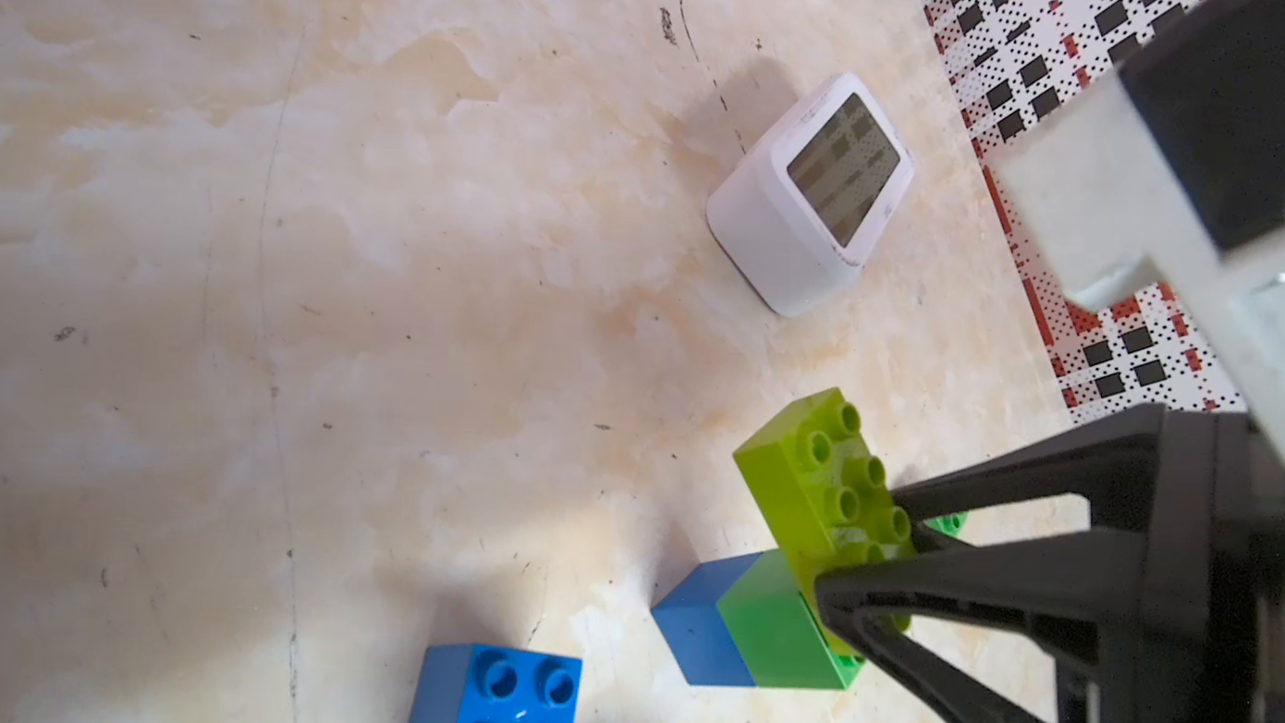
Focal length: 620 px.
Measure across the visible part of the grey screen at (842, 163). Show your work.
True size: about 4.8 cm
Edges: (813, 137), (879, 195)
Size in the image = sqrt((879 - 813)^2 + (195 - 137)^2) = 88 px
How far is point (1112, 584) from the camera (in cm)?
10.6
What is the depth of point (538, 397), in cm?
23.0
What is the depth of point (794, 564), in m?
0.171
